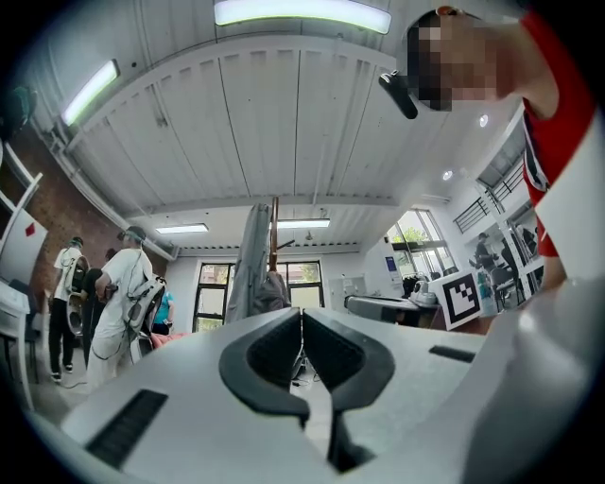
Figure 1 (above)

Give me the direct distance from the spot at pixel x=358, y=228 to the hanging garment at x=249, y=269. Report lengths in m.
3.18
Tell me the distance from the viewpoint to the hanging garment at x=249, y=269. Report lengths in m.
0.50
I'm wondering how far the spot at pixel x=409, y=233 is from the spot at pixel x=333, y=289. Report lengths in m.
3.16
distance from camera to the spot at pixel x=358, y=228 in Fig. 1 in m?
3.26
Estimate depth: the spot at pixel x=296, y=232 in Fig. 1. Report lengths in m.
3.24
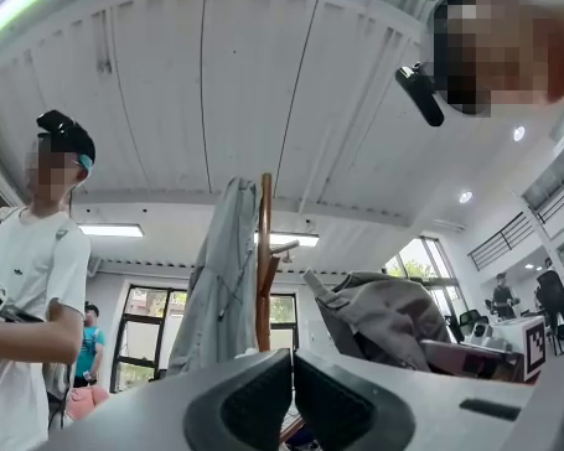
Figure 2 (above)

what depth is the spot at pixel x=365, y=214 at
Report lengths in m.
2.44
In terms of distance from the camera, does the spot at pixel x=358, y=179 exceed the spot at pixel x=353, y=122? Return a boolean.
True
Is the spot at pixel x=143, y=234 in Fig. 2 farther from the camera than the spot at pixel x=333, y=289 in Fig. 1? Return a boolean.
False
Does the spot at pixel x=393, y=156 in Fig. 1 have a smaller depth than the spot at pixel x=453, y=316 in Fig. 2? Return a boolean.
True
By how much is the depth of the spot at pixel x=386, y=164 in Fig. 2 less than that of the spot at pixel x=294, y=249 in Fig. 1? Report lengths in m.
1.97
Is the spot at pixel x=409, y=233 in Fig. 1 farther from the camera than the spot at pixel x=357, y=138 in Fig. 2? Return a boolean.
True
